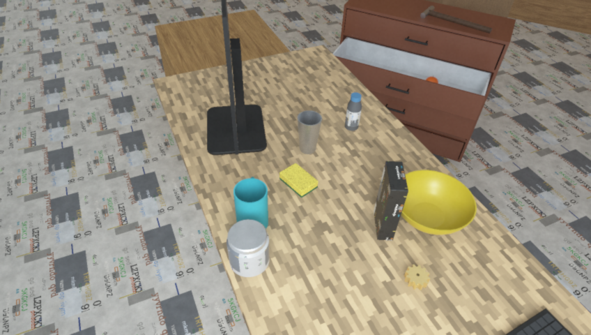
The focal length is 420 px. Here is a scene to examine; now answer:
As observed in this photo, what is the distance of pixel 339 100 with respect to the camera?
139.6 cm

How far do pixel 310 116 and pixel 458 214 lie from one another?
46.2 cm

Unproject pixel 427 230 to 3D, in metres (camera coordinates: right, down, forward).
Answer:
(0.298, 0.142, 0.955)

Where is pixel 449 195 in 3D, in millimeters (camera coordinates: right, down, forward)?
(389, 70, 1071)

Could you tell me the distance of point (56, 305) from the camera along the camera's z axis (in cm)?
173.6

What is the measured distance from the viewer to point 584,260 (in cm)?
196.5

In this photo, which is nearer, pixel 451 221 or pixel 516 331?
pixel 516 331

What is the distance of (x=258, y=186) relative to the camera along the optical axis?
3.214 feet

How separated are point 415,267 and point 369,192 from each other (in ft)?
0.81

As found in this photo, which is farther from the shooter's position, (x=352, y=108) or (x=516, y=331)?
(x=352, y=108)

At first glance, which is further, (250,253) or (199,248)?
(199,248)

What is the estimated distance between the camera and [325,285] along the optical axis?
90.8 centimetres

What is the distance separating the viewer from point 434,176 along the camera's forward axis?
1.08 metres

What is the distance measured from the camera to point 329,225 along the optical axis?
3.356ft

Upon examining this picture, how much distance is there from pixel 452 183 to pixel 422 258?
223 millimetres

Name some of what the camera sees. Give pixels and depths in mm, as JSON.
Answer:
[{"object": "box", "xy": [390, 200], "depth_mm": 898}, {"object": "bottle", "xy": [353, 112], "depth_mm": 1235}, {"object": "jar", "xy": [248, 248], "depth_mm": 854}, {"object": "sponge", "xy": [298, 180], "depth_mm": 1093}]

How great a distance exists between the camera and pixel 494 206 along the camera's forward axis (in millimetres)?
2190

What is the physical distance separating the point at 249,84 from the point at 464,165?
1.49 metres
